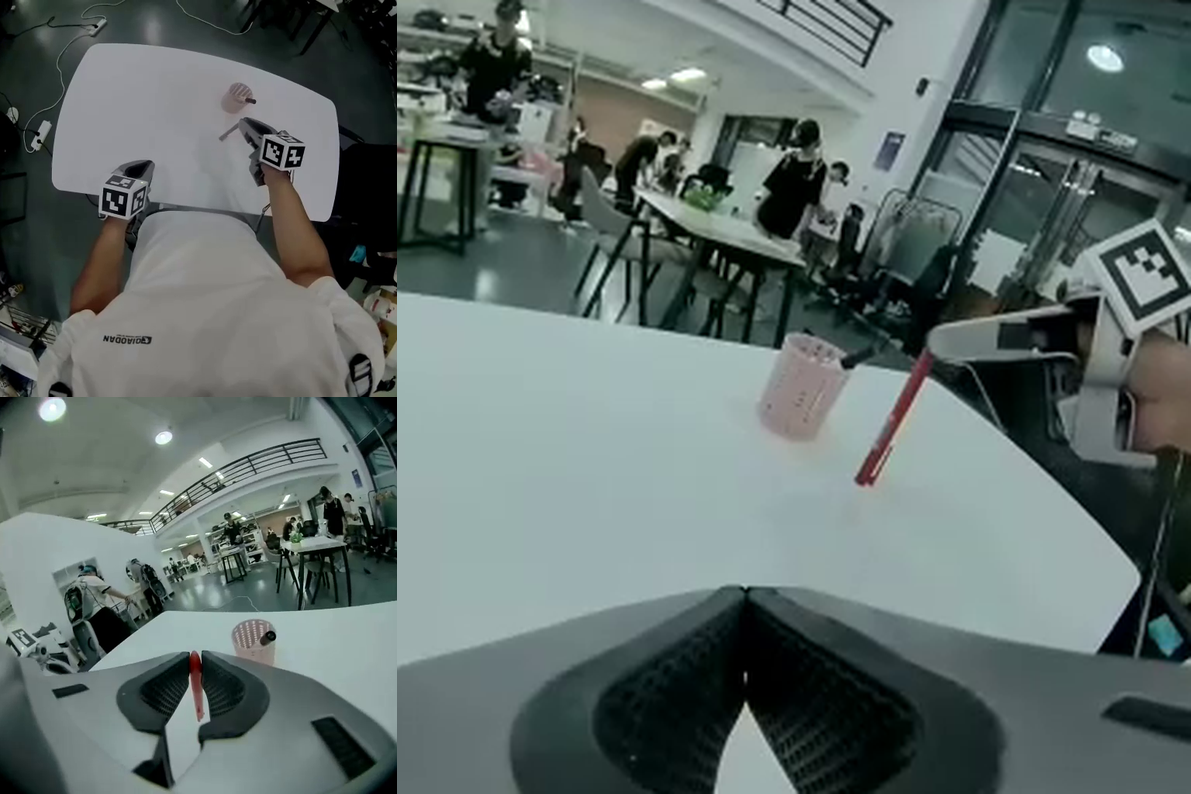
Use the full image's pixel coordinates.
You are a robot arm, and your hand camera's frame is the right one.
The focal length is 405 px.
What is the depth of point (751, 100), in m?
4.85
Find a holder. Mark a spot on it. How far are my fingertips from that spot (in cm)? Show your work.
Where the fingertips would meet: pixel (768, 573), depth: about 11.0 cm
Holder: pixel (802, 388), depth: about 44.8 cm
Ahead = object depth - fingertip depth = 44.8 - 11.0 = 33.8 cm
Right of the fingertips: about 6.1 cm
Down from the fingertips: about -5.1 cm
Distance = sqrt(ahead^2 + right^2 + down^2) = sqrt(33.8^2 + 6.1^2 + (-5.1)^2) = 34.7 cm
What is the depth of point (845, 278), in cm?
417.6
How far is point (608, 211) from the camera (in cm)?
192.8
